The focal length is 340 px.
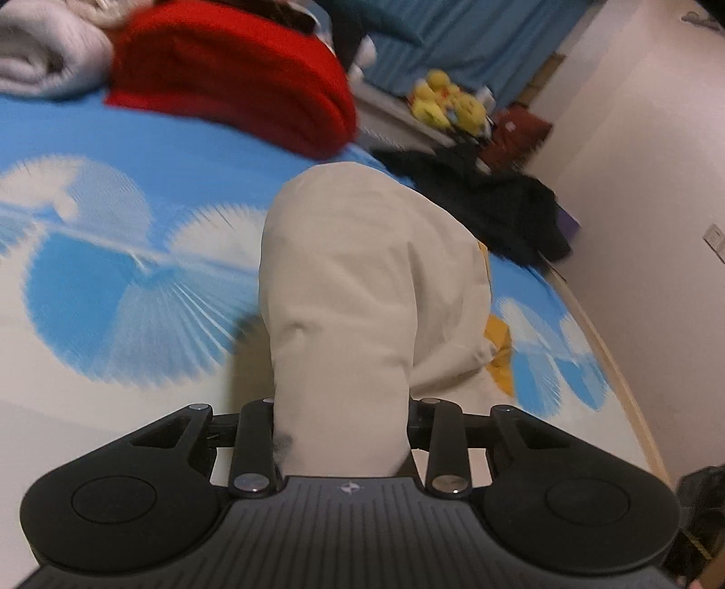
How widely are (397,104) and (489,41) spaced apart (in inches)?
38.21

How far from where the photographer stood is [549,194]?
0.888 metres

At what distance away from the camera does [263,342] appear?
31.0cm

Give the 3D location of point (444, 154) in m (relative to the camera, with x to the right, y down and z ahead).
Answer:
(0.298, -0.489, 1.009)

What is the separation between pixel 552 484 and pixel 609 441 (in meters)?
0.750

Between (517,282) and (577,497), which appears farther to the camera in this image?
(517,282)

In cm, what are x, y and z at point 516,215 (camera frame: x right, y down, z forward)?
(48.6, -26.1, 90.1)

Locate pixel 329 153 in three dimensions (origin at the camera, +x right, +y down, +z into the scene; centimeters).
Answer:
(-5.8, -34.3, 72.0)

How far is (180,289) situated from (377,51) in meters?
1.818

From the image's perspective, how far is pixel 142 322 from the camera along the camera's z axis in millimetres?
252

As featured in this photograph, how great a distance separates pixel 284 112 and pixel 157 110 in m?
0.276

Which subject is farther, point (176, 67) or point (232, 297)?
point (176, 67)

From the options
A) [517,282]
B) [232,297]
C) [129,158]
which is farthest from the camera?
[517,282]

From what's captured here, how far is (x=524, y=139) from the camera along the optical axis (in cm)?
123.3

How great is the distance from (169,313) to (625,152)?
1.790 meters

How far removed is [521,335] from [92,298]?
70.0cm

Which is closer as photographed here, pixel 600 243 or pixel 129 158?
pixel 129 158

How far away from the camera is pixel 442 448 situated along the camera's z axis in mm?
74

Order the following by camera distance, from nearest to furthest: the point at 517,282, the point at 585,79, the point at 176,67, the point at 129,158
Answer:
the point at 129,158, the point at 176,67, the point at 517,282, the point at 585,79

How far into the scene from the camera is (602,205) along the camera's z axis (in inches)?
46.56

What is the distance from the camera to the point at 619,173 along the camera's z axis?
1104 millimetres

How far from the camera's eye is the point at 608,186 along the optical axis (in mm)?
1159

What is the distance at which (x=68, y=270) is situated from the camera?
0.236m
